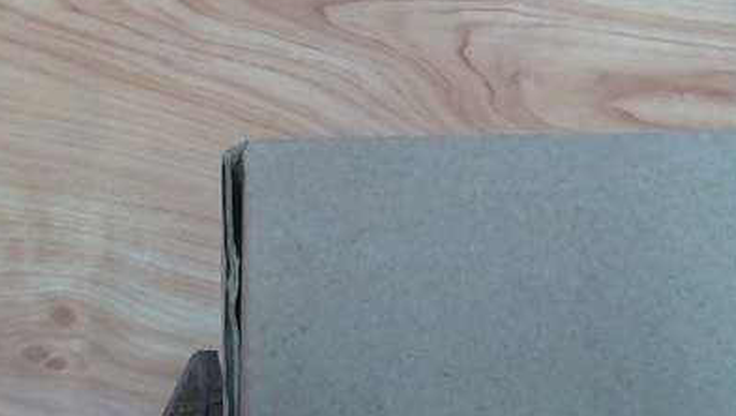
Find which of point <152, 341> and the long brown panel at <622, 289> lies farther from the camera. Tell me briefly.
Point <152, 341> is the more distant one.
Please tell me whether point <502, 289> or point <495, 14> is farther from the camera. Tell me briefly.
Point <495, 14> is deeper.
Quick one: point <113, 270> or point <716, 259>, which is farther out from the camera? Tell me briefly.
I think point <113, 270>.
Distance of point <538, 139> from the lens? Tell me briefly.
About 11.2 cm.
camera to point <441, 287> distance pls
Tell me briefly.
Close to 9.9 cm.
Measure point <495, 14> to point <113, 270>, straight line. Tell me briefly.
About 12.9 cm, straight-line.
